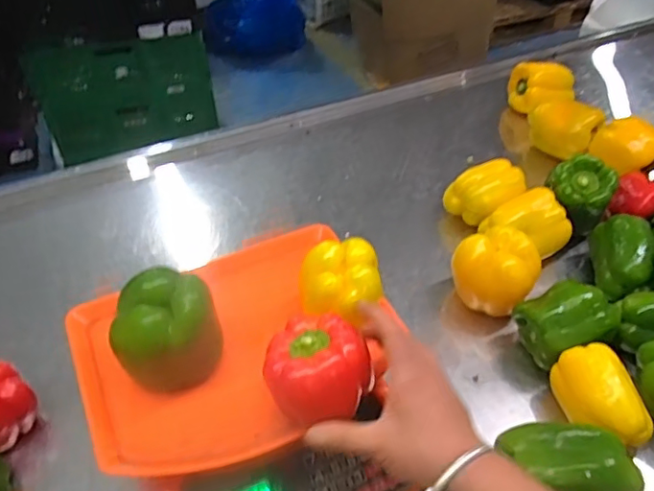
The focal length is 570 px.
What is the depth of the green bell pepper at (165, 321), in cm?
47.9
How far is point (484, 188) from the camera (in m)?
0.769
